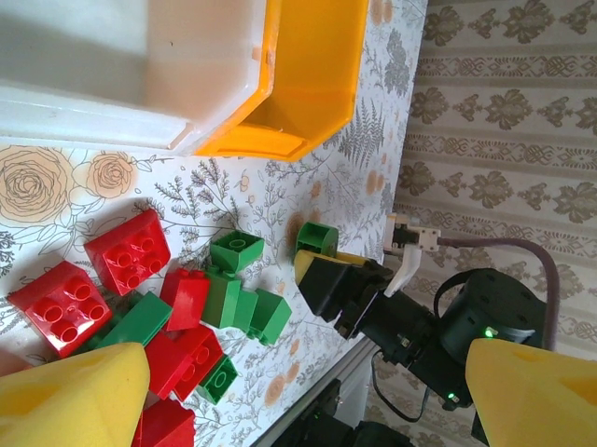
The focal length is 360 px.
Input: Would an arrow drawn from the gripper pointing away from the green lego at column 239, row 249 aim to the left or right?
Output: right
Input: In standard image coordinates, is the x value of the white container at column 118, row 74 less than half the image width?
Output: yes
